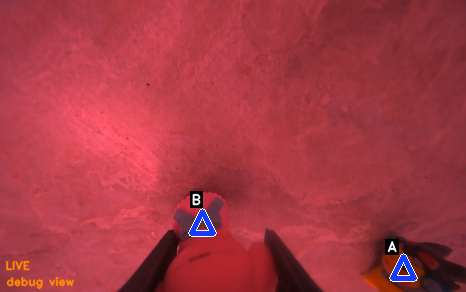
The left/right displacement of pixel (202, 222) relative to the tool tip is one centimetre to the left.
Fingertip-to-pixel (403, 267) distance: fifteen centimetres.
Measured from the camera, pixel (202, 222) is nine centimetres away.
